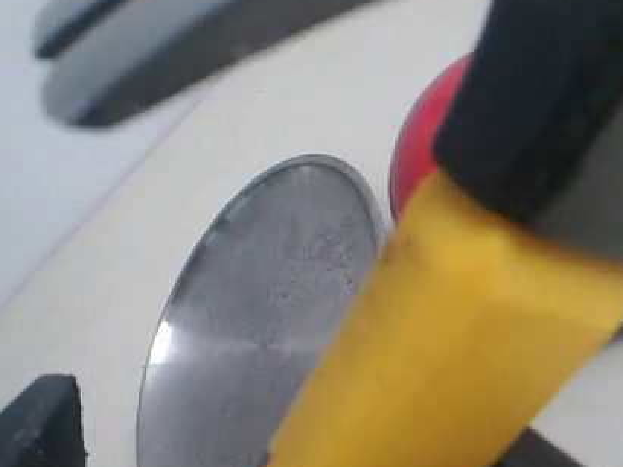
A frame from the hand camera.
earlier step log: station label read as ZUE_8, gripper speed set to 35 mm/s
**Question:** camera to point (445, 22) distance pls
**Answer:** Approx. 37.8 cm.

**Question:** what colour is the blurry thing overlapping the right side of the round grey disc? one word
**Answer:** yellow

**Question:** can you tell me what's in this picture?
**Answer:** a tilted close-up of a round grey metal plate on a pale surface, with a blurry yellow-orange object in front, something red and rounded behind it, and dark gripper parts around the edges.

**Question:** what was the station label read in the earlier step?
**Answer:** the station label was ZUE_8.

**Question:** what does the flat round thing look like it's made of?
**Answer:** dull grey metal

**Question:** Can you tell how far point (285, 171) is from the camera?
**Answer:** Approx. 40.8 cm.

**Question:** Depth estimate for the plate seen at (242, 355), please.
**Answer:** Approx. 39.3 cm.

